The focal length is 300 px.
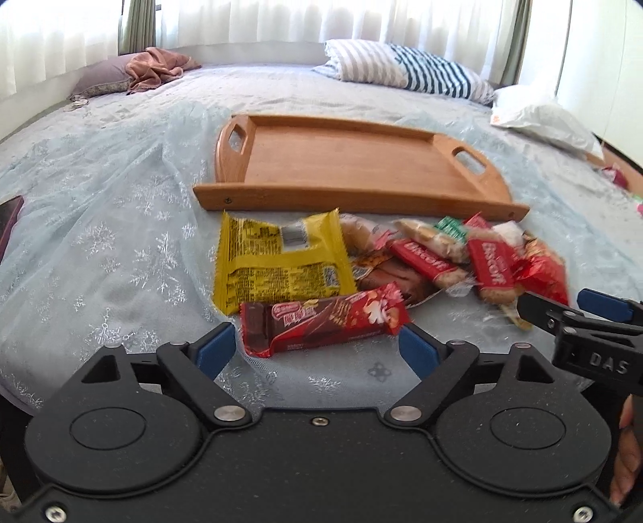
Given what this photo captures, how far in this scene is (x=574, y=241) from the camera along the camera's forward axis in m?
0.296

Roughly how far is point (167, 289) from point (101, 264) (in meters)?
0.071

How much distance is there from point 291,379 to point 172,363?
0.080m

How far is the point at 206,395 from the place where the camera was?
6.5 cm

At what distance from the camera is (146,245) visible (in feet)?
0.698

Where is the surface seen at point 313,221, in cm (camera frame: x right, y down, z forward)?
(-0.5, -2.3, 21.3)

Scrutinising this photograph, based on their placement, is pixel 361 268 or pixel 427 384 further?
pixel 361 268

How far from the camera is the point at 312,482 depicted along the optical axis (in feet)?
0.134

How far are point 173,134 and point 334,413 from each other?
42.4 cm

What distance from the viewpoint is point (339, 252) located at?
0.660 feet

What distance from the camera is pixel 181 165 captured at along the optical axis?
0.316 metres

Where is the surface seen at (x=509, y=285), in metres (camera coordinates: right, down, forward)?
(0.145, 0.024, 0.196)

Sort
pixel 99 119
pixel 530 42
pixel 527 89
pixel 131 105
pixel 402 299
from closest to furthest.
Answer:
pixel 402 299 < pixel 99 119 < pixel 131 105 < pixel 527 89 < pixel 530 42

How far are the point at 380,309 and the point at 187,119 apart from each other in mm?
426

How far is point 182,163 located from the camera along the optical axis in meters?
0.319

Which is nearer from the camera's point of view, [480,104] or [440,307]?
[440,307]

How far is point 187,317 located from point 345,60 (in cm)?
126.1

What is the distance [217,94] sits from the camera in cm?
70.0

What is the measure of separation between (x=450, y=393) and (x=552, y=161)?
0.931 metres

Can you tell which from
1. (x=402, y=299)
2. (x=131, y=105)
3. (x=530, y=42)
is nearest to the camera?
(x=402, y=299)

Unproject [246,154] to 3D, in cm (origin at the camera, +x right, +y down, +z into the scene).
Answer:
(-8.9, -11.9, 34.0)

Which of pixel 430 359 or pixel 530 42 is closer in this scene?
pixel 430 359

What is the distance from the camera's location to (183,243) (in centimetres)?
21.1
